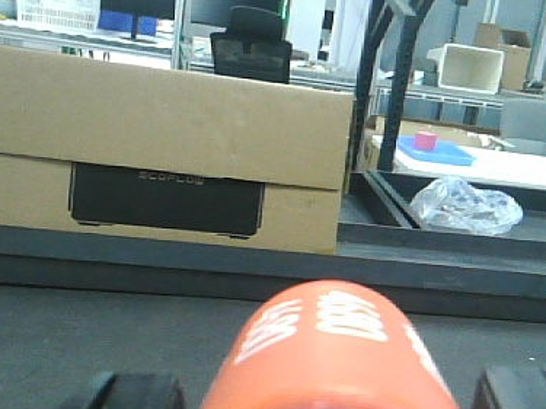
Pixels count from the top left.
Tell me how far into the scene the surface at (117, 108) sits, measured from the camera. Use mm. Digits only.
899
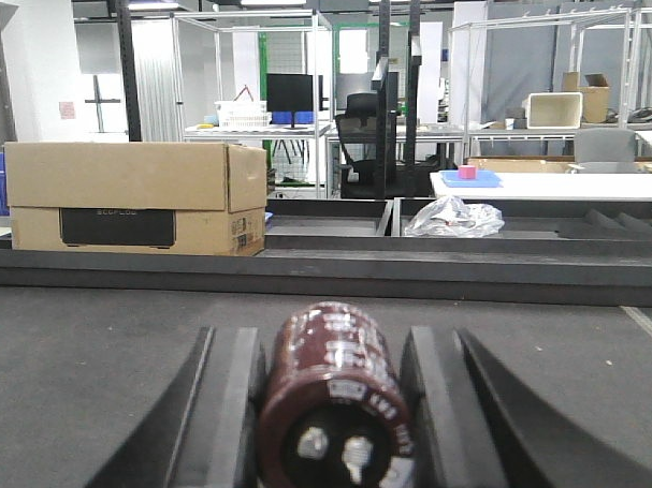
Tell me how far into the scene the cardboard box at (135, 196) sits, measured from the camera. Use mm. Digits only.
1035
